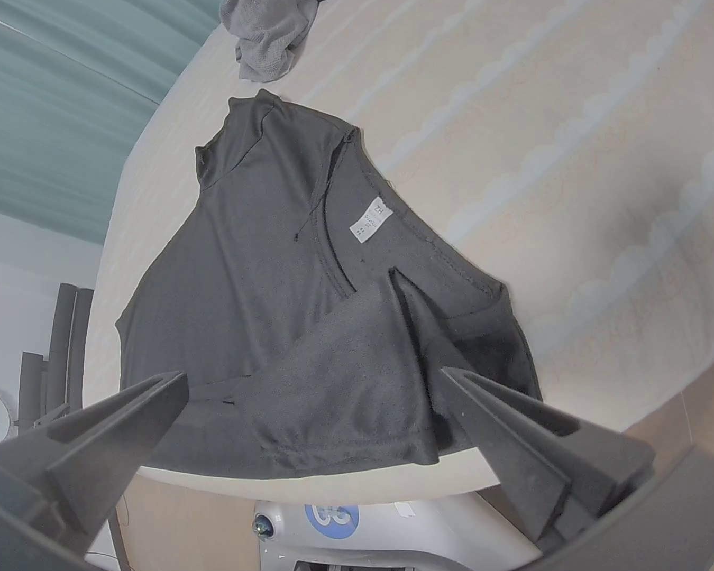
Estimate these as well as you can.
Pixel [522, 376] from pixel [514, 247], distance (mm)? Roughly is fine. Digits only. 68
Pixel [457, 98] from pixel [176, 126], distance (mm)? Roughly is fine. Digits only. 772
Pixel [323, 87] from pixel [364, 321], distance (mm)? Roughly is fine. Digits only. 254
